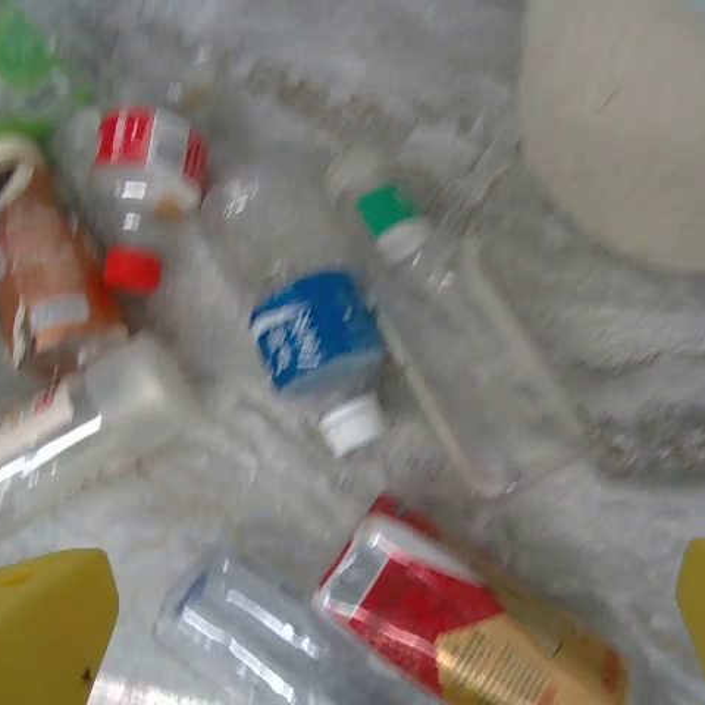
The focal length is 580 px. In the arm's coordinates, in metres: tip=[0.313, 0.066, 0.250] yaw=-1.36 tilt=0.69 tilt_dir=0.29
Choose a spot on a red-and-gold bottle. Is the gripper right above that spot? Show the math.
Red-and-gold bottle: pixel (469, 617)
Going straight down, the gripper lands at: (423, 521)
Error right in the image ≈ 0.019 m
Error up in the image ≈ -0.041 m
Image right, in the arm's axes = (cos(yaw), sin(yaw)) = (cos(-1.36), sin(-1.36)) = (0.209, -0.978)
Image up, in the arm's axes = (-sin(yaw), cos(yaw)) = (0.978, 0.209)
Move = error right × image right + error up × image up = 0.019 × (0.209, -0.978) + (-0.041) × (0.978, 0.209) = (-0.036, -0.027) m
New position = tip + move = (0.313, 0.066) + (-0.036, -0.027) = (0.277, 0.039) m
Distance to move = √((-0.036)² + (-0.027)²) = 0.045 m
Lined up (within 0.02 m)? 0.045 ≥ 0.02, so no
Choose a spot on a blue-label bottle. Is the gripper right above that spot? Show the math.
Blue-label bottle: pixel (309, 335)
Going straight down, the gripper lands at: (423, 521)
Error right in the image ≈ -0.053 m
Error up in the image ≈ 0.089 m
Image right, in the arm's axes = (cos(yaw), sin(yaw)) = (cos(-1.36), sin(-1.36)) = (0.209, -0.978)
Image up, in the arm's axes = (-sin(yaw), cos(yaw)) = (0.978, 0.209)
Move = error right × image right + error up × image up = -0.053 × (0.209, -0.978) + 0.089 × (0.978, 0.209) = (0.076, 0.070) m
New position = tip + move = (0.313, 0.066) + (0.076, 0.070) = (0.389, 0.136) m
Distance to move = √(0.076² + 0.070²) = 0.103 m
Lined up (within 0.02 m)? 0.103 ≥ 0.02, so no
